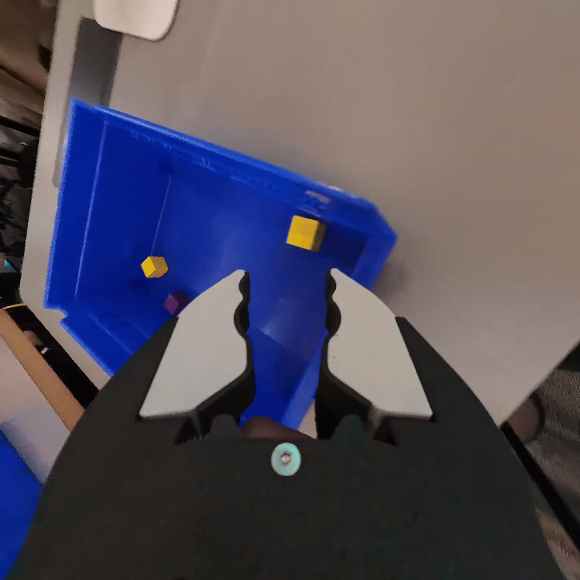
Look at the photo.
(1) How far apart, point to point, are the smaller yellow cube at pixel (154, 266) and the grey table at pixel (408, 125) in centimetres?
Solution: about 30.4 cm
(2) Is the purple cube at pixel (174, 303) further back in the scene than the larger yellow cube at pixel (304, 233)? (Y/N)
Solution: Y
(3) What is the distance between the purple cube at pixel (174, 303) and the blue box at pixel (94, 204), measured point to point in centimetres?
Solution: about 13.1 cm
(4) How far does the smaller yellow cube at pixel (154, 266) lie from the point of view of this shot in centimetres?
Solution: about 30.5 cm
